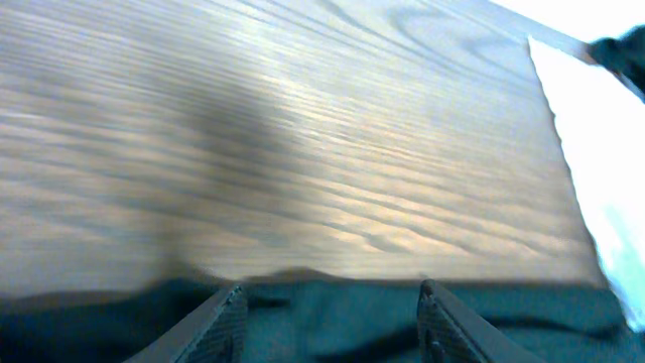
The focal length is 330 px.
**Question:** The spot at pixel [313, 108] — depth?
(1) 13cm
(2) 27cm
**Answer:** 2

**Question:** Can you tell how far the spot at pixel [334, 190] is from the camera?
(1) 15cm
(2) 25cm
**Answer:** 2

**Question:** Tell me how far into the scene the spot at pixel [315, 156] sits, measured from the camera.
(1) 18cm
(2) 37cm
(3) 25cm
**Answer:** 3

**Question:** Does the gap between the lens and the spot at pixel [619, 307] exceed 10cm?
(1) No
(2) Yes
**Answer:** 2

**Question:** Which one's nearer, the spot at pixel [210, 143] or the spot at pixel [408, 164]?
(1) the spot at pixel [210, 143]
(2) the spot at pixel [408, 164]
**Answer:** 1

**Question:** Distance of the spot at pixel [437, 193] from the lens?
(1) 54cm
(2) 29cm
**Answer:** 2

**Question:** Kindly provide the distance between the spot at pixel [210, 143] and the spot at pixel [315, 156].
(1) 2cm
(2) 4cm
(3) 1cm
(4) 8cm
**Answer:** 4

